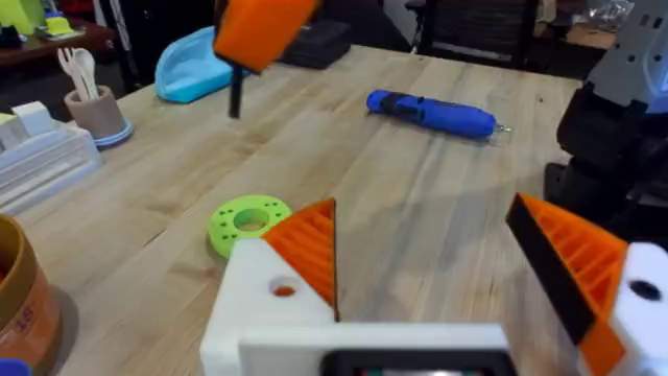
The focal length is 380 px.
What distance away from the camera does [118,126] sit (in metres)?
0.55

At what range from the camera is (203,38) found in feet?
2.21

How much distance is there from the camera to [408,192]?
47.5 centimetres

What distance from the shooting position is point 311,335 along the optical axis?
3.66 inches

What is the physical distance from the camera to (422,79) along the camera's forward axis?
2.560 feet

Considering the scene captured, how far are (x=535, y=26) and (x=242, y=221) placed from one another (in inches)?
71.30

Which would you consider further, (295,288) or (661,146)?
(661,146)

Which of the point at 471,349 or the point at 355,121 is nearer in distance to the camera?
the point at 471,349

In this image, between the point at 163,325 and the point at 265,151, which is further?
the point at 265,151

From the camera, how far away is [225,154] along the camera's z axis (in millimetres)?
536

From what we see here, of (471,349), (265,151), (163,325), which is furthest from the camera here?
(265,151)

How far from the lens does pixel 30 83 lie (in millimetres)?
2677

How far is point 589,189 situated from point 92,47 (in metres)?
1.54

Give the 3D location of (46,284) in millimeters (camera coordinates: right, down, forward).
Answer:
(-211, 69, 281)

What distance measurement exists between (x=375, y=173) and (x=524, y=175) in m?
0.20

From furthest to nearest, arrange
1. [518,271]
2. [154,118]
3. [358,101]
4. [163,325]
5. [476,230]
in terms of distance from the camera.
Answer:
[358,101], [154,118], [476,230], [518,271], [163,325]

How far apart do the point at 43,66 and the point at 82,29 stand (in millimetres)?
2108

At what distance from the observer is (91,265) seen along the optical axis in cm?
37.0

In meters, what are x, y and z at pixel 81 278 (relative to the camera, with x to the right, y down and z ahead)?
(-0.235, 0.081, 0.358)

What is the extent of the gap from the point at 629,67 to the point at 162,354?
0.44 meters

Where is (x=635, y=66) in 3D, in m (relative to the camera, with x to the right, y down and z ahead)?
(0.240, -0.099, 0.300)

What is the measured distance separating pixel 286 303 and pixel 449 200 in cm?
39.2

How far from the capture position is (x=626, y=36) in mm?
302
